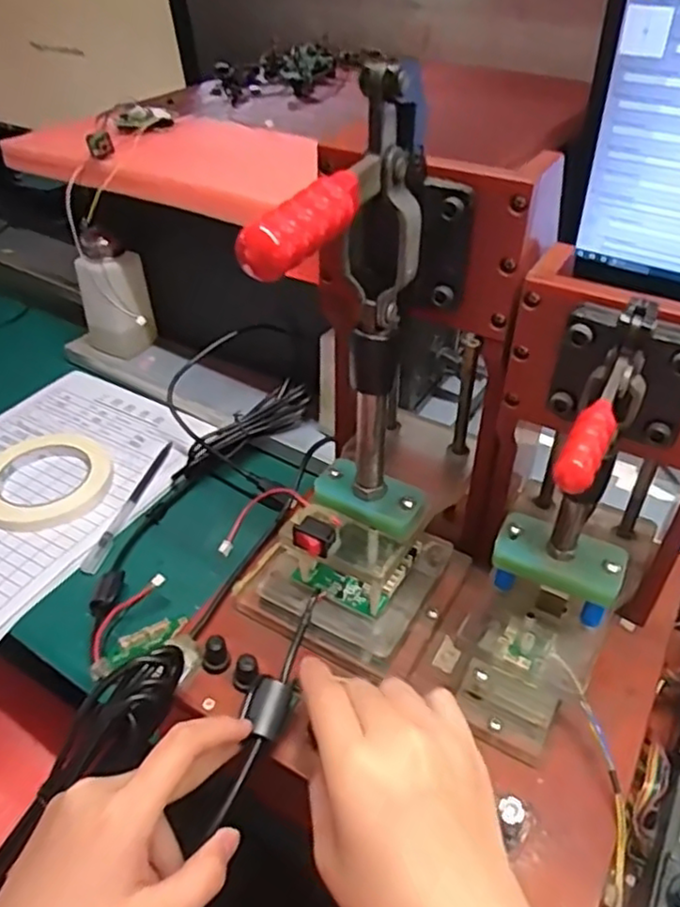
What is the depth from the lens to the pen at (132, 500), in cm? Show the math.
Edge pixels: (168, 442), (86, 574)
Physical size across the line of sight: about 13.6 cm
Size in pixels = sqrt((168 - 86)^2 + (574 - 442)^2) = 155 px
Focal length: about 670 px
Distance = focal length * physical size / size in pixels = 670 * 13.6 / 155 = 58.8 cm
